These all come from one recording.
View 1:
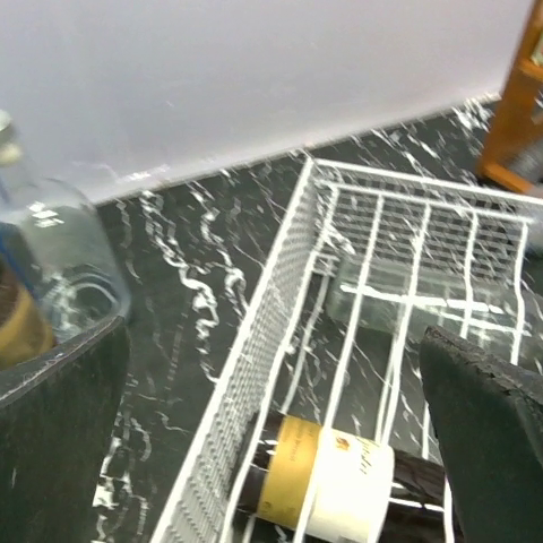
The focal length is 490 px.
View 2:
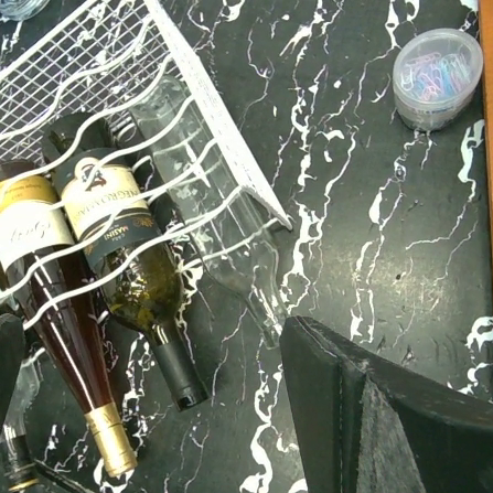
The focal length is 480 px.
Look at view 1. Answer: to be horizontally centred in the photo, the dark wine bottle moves left.
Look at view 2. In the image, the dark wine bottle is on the left.
